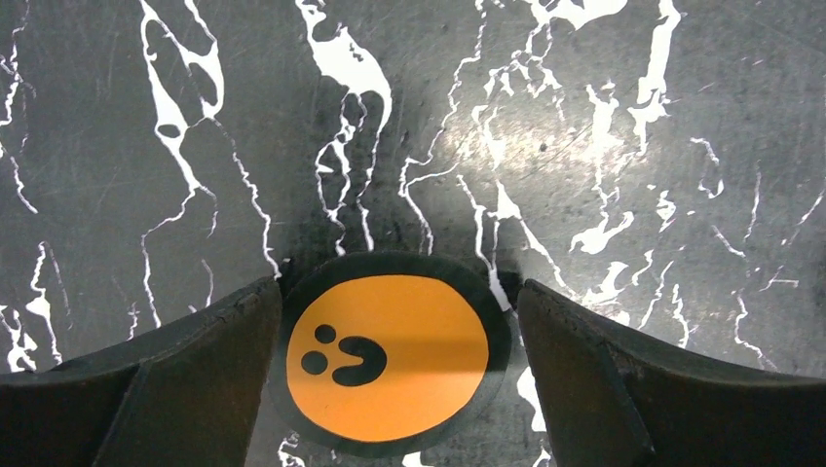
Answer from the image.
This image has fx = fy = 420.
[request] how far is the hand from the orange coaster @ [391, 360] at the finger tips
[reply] around 2.8cm
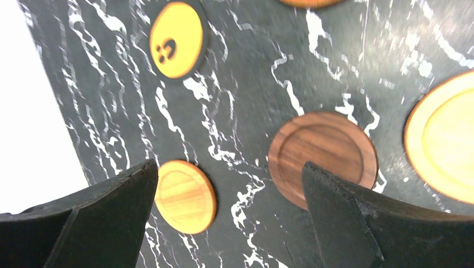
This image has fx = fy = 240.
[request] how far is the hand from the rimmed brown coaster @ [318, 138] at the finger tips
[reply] around 9.3cm
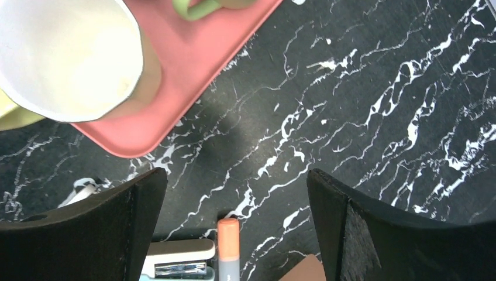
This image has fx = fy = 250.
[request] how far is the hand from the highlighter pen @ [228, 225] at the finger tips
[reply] around 14.3cm
